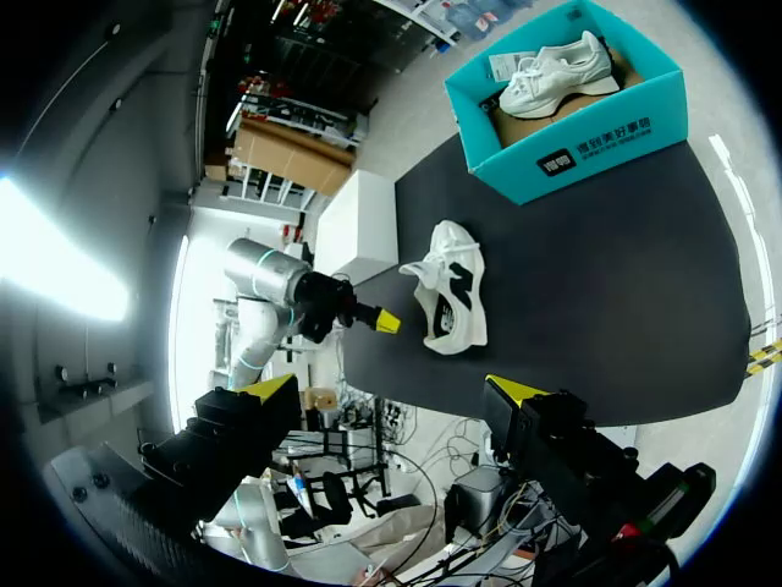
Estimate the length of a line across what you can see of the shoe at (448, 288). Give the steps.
Actual size ~ 13.9 cm
Edges: (417, 299), (482, 276)
Apparent size = sqrt((482 - 417)**2 + (299 - 276)**2) = 69 px
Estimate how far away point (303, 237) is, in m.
4.782
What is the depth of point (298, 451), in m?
2.062
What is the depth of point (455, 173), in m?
0.605
